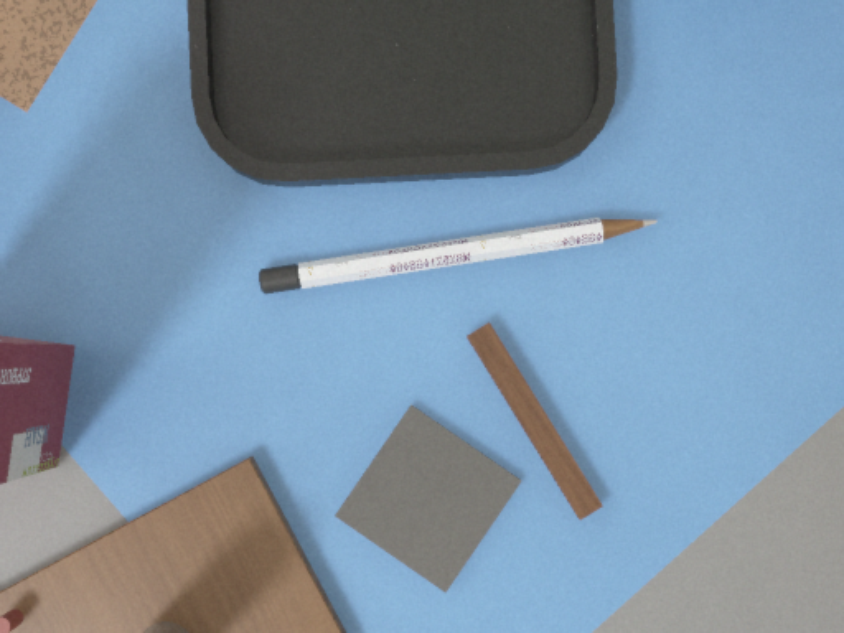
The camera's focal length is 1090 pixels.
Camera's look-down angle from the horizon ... 88°
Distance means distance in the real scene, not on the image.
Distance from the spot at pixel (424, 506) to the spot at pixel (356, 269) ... 8.6 centimetres
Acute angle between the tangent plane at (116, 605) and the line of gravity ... 90°
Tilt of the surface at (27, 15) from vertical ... 43°
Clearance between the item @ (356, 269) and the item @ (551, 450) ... 2.2 centimetres
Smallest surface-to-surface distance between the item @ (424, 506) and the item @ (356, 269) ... 4.6 centimetres
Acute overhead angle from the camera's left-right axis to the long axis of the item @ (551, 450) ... 58°
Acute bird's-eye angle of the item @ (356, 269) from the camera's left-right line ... 9°
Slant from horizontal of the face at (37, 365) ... 90°
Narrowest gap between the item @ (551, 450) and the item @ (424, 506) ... 1.0 centimetres
